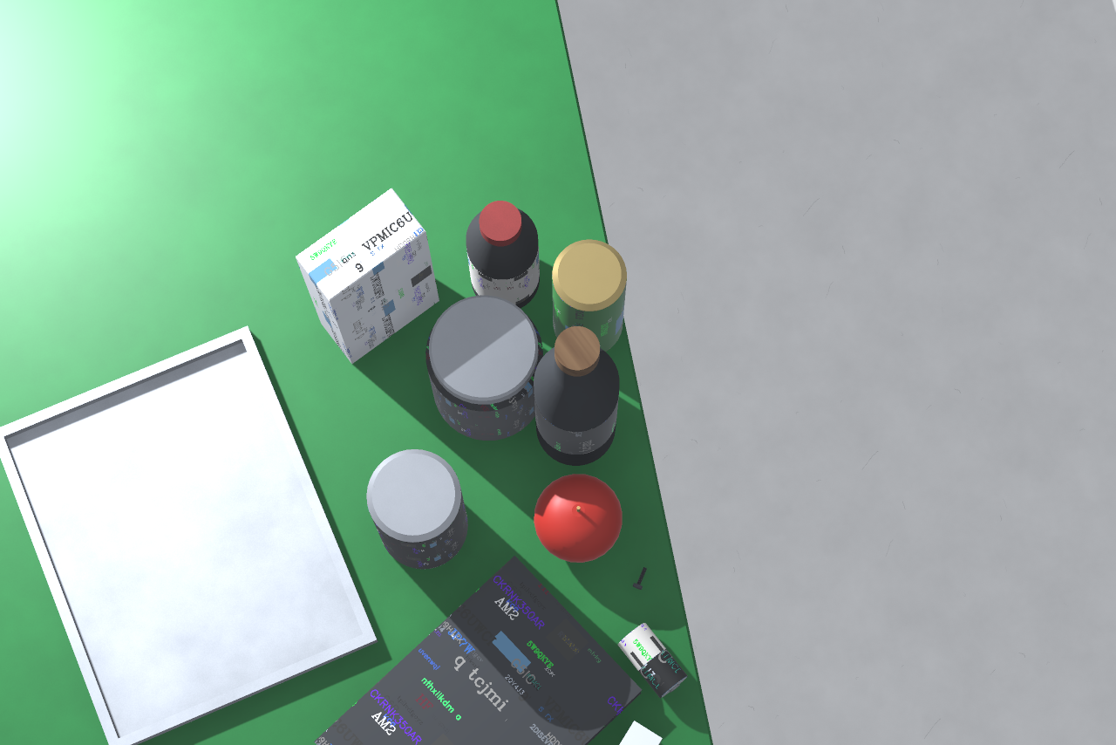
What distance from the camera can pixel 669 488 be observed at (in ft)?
7.74

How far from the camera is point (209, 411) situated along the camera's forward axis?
1734mm

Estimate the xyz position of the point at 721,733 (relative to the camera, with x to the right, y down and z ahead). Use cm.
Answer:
(16.4, 36.1, 229.8)

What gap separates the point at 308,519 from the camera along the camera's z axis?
1713 millimetres

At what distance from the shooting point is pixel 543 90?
180.0 cm

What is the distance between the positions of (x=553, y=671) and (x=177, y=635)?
10.99 inches

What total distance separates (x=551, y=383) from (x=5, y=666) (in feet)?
1.54

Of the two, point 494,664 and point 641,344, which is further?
point 641,344

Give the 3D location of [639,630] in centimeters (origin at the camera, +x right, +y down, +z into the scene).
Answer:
(5.9, 18.7, 166.9)

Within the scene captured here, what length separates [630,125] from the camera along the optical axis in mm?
2458

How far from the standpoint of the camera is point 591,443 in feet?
5.45

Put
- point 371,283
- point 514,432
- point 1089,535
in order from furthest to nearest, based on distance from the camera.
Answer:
point 1089,535 → point 514,432 → point 371,283

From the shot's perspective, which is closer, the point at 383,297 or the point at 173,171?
the point at 383,297

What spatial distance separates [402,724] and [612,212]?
0.90 metres

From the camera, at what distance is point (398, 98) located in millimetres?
1799

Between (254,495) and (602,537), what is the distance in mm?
267

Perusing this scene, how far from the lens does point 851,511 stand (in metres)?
2.35
